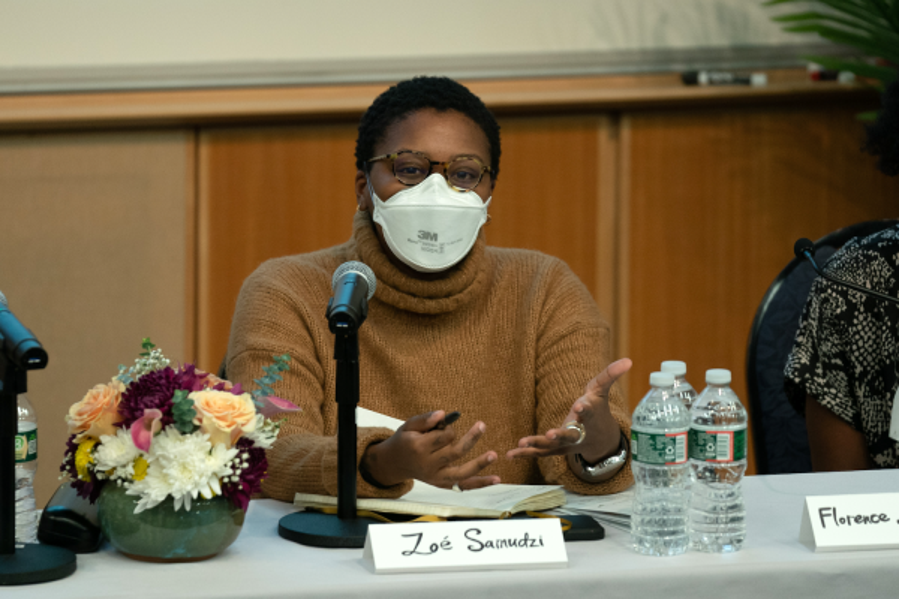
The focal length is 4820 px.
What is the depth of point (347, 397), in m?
5.489
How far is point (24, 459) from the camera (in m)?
5.483
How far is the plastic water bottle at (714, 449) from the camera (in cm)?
548.0
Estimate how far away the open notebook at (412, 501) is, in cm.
558.9
